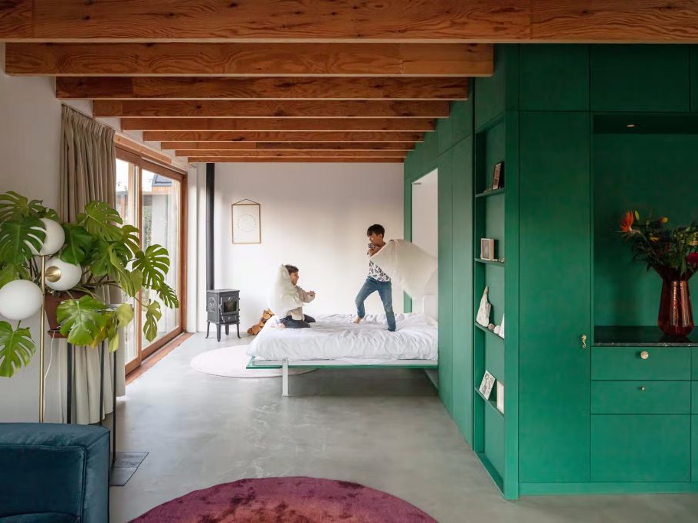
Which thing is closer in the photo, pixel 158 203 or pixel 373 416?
pixel 373 416

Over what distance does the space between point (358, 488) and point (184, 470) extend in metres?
1.12

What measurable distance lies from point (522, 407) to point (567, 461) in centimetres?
40

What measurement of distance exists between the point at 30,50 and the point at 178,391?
127 inches

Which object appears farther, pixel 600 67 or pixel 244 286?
pixel 244 286

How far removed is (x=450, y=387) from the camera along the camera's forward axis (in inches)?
181

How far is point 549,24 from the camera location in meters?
2.56

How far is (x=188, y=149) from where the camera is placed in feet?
21.0

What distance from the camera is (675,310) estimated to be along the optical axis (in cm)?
327

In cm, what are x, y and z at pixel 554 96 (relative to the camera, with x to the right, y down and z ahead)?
(115, -92, 312)

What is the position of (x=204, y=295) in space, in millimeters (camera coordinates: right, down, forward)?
(-2197, 511, 8305)

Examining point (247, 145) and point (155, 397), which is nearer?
point (155, 397)

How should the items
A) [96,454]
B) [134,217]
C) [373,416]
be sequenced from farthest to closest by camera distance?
[134,217] > [373,416] > [96,454]

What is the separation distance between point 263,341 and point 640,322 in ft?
10.3

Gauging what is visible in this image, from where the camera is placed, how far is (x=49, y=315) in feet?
10.5

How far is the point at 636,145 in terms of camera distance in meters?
3.66

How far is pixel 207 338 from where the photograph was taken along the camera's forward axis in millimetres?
7856

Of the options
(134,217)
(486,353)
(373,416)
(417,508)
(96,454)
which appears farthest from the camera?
(134,217)

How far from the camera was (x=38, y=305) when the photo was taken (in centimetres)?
269

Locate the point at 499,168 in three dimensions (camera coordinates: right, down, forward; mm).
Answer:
(888, -554, 3300)

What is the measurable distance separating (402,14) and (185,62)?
1376mm

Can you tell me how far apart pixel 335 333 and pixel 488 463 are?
216 centimetres

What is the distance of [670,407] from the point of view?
3185 millimetres
